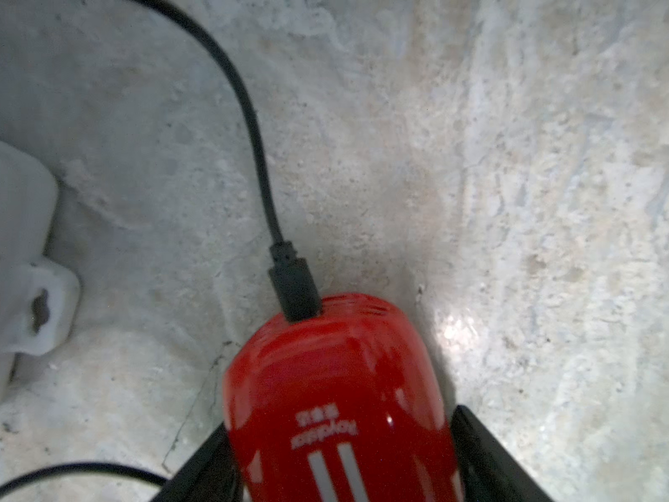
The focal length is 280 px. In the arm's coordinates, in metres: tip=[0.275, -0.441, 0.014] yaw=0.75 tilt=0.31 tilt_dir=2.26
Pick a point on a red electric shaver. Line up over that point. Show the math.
Red electric shaver: at (335, 392)
Going straight down, the gripper lands at: (350, 407)
Error right in the picture ≈ -0.004 m
Error up in the picture ≈ 0.028 m
Picture right, in the arm's axes = (cos(yaw), sin(yaw)) = (cos(0.75), sin(0.75)) = (0.732, 0.682)
Picture up, in the arm's axes = (-sin(yaw), cos(yaw)) = (-0.682, 0.732)
Move = error right × picture right + error up × picture up = -0.004 × (0.732, 0.682) + 0.028 × (-0.682, 0.732) = (-0.022, 0.018) m
Target = tip + move = (0.275, -0.441) + (-0.022, 0.018) = (0.253, -0.423) m
Length of the move = √((-0.022)² + 0.018²) = 0.028 m
Lined up before moving (within 0.02 m)? 0.028 ≥ 0.02, so no
